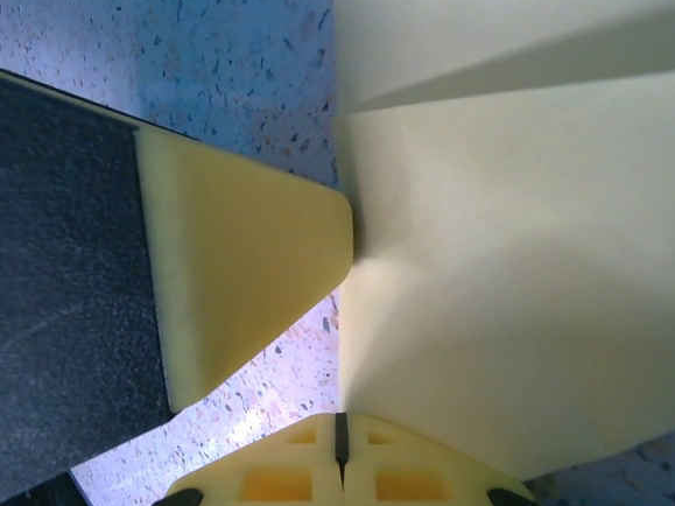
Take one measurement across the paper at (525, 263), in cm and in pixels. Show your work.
Physical span ≈ 5.6 cm
Opposite edges: (521, 91), (530, 477)
Span in the image = √((530 − 521)² + (477 − 91)²) = 386 px
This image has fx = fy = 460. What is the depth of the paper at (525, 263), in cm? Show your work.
Distance = focal length × physical span / span in the image = 460 × 5.6 / 386 = 6.7 cm
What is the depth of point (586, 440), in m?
0.062
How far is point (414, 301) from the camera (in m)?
0.077
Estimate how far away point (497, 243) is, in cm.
6.5
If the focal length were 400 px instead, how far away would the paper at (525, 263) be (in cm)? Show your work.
Distance = focal length × physical span / span in the image = 400 × 5.6 / 386 = 5.8 cm
